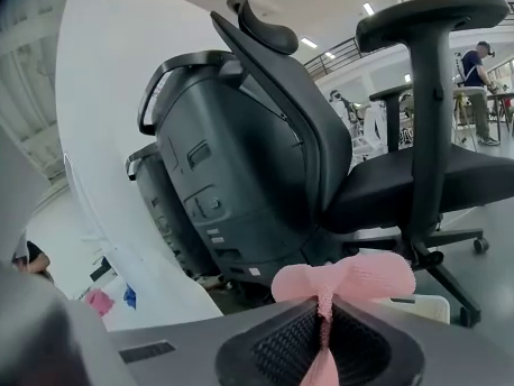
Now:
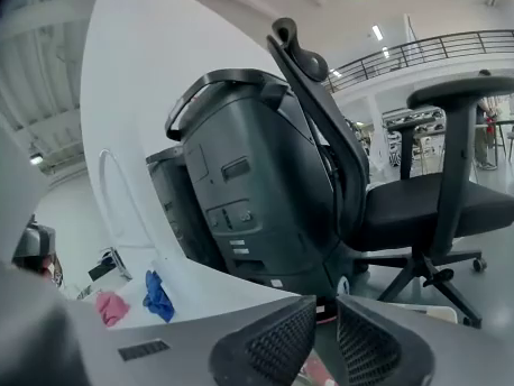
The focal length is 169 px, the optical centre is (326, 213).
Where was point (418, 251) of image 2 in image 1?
[403, 231]
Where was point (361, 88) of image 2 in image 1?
[355, 67]
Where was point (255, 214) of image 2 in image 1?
[222, 200]
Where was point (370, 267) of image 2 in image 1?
[360, 251]
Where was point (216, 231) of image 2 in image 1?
[195, 222]
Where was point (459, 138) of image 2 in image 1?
[426, 73]
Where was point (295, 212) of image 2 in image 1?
[264, 194]
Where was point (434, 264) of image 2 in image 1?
[427, 245]
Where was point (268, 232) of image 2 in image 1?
[239, 218]
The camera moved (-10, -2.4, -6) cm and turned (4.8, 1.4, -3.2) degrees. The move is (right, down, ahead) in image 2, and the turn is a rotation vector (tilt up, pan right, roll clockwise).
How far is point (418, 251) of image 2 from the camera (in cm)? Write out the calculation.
Same point in image 1: (403, 231)
Lens distortion: too large to triangulate
Estimated depth ≈ 66.2 cm
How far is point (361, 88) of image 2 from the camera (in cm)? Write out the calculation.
Same point in image 1: (355, 67)
Lens distortion: too large to triangulate
Estimated depth ≈ 452.7 cm
